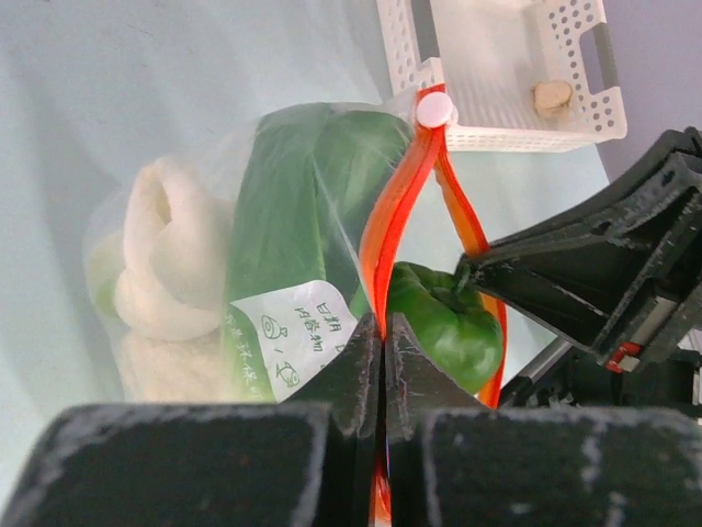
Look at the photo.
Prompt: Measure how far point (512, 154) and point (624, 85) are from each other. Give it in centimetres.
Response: Close to 26cm.

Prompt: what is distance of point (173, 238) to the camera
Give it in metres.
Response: Looks like 0.21m.

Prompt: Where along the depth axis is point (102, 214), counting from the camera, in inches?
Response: 13in.

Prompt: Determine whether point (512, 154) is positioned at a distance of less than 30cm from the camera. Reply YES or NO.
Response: NO.

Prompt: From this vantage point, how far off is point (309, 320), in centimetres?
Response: Point (309, 320) sits about 17cm away.

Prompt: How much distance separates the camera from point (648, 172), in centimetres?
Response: It's about 20cm away.

